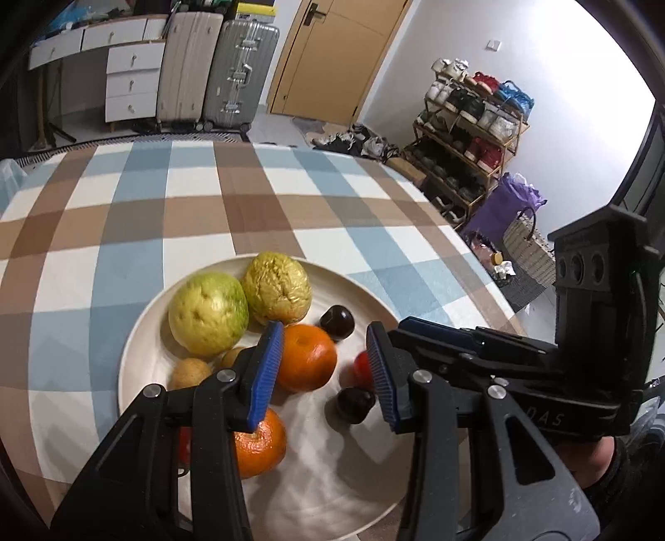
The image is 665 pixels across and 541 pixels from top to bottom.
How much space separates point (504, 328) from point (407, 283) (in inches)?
6.78

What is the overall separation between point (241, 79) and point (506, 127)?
153.5cm

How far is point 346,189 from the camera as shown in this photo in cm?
36.7

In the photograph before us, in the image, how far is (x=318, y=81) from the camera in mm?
1861

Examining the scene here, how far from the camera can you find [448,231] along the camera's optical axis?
0.404 m

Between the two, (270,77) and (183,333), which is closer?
(183,333)

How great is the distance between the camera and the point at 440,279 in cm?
29.7

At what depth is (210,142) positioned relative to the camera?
0.337 m

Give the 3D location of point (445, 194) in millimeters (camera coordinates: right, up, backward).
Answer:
(782, 437, -1511)

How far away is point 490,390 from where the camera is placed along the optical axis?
0.062 m

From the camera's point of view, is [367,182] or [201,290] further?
[367,182]

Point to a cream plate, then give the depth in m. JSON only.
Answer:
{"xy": [137, 333], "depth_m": 0.114}

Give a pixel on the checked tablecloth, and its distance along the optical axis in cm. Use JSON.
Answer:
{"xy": [208, 208], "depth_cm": 24.1}

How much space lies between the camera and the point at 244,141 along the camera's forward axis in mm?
1377

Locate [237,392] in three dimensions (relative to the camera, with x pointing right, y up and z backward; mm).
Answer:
(-29, -44, -74)

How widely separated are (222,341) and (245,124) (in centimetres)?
167.4

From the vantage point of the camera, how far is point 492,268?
71.1 centimetres

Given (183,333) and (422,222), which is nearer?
(183,333)

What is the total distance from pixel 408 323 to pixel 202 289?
13.2 centimetres

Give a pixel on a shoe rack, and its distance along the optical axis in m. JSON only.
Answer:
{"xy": [470, 137], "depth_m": 1.279}
